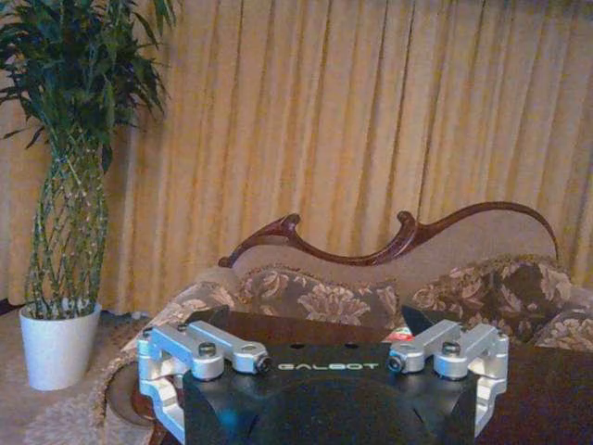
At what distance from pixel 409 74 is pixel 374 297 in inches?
56.11

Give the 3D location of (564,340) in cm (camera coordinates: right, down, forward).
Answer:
(92.4, 39.3, 125.4)

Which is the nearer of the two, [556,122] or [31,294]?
[31,294]

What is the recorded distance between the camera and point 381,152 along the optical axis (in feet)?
7.443

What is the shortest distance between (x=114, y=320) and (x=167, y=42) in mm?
1803

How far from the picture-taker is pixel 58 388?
5.456ft

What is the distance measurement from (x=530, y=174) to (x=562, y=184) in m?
0.229

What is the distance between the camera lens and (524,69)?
7.471 ft

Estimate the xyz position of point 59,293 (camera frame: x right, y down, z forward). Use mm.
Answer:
(-1133, 313, 1716)

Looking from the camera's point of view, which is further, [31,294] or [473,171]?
[473,171]

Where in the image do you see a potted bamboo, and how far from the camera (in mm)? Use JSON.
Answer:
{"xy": [69, 186], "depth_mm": 1609}

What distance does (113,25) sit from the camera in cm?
157.1

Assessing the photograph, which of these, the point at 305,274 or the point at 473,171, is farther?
the point at 473,171

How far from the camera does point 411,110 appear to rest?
7.334 ft

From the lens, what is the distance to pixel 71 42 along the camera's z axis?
4.775ft

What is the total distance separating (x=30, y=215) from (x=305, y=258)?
1.791 metres

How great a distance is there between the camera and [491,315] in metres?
1.548

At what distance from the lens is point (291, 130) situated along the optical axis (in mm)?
2268
